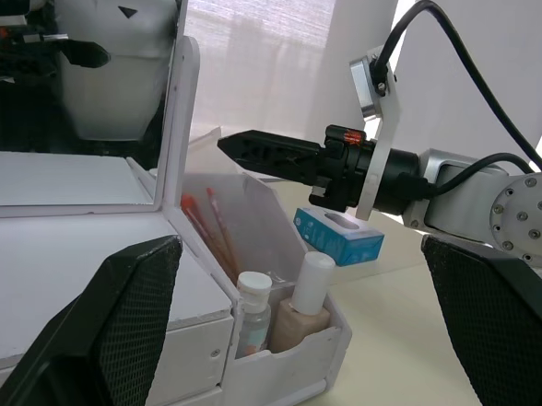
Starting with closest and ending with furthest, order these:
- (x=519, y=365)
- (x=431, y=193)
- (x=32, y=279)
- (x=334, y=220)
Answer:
(x=519, y=365), (x=32, y=279), (x=431, y=193), (x=334, y=220)

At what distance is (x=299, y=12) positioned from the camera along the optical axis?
88.0 centimetres

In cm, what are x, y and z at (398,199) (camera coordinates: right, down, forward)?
(9.1, -0.3, 26.1)

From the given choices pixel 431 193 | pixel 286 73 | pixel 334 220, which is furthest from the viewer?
pixel 286 73

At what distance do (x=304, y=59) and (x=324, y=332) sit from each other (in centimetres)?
79.7

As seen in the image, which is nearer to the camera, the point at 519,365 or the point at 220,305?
the point at 519,365

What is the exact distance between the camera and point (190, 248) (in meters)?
0.25

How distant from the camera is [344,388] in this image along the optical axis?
1.040ft

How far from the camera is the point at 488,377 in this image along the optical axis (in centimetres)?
7.1

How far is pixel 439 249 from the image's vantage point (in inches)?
3.65

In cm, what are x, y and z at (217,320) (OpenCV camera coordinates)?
(-2.9, 6.4, 19.6)

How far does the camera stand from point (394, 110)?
228 millimetres

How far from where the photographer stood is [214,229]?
372 mm

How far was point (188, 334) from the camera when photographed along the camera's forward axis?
186 millimetres

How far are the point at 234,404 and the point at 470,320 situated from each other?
21.0 cm

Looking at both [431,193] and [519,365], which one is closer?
[519,365]

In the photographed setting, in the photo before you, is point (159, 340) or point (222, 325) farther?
point (222, 325)

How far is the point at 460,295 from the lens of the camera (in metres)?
0.08

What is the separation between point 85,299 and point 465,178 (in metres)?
0.24

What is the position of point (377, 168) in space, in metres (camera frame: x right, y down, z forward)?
(0.071, -0.023, 0.244)

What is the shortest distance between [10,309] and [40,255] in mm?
48

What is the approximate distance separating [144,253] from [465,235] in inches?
9.04

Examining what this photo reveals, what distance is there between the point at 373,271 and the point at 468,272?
488 millimetres
